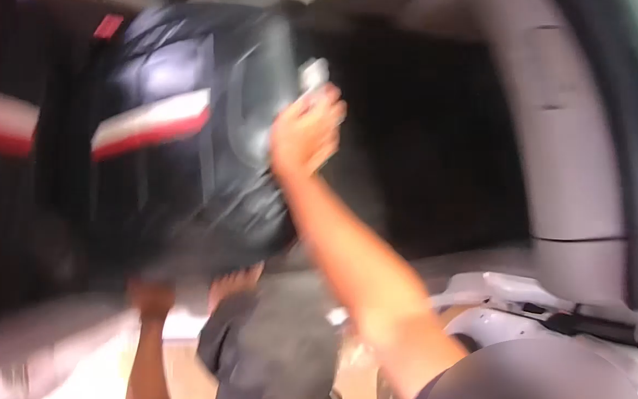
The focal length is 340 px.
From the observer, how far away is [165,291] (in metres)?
0.542

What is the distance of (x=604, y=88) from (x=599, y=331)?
35.8cm

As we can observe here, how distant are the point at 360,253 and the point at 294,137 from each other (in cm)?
22.0

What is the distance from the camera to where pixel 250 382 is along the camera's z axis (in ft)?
0.820

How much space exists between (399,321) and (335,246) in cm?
10.9

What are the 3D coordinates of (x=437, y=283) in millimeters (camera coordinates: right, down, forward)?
(285, 198, 752)

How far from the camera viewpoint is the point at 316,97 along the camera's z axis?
491mm

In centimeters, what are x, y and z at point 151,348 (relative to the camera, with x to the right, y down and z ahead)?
(-28.9, 25.7, 48.6)

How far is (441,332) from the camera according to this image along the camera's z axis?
26.4 centimetres

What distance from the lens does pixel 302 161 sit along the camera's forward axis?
1.584ft

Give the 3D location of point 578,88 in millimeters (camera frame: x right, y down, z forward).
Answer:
(286, -123, 272)

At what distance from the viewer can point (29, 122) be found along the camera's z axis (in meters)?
0.381

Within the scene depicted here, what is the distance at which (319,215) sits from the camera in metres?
0.385

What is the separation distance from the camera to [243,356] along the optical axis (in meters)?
0.253

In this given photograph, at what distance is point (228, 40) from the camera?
1.611 ft
